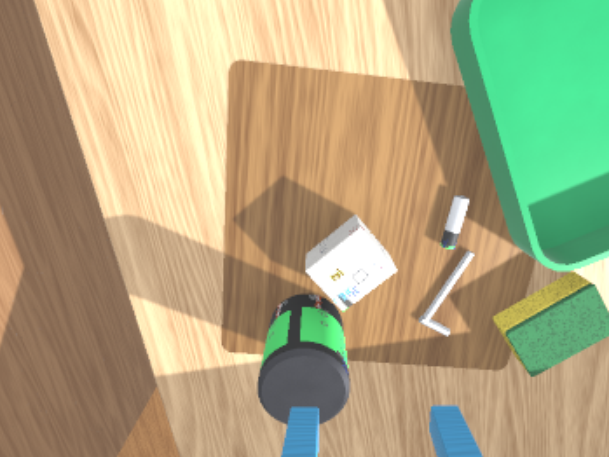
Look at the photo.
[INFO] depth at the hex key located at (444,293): 416mm
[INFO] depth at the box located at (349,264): 368mm
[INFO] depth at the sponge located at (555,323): 389mm
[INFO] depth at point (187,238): 416mm
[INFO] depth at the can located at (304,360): 323mm
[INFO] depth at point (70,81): 381mm
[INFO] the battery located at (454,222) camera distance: 389mm
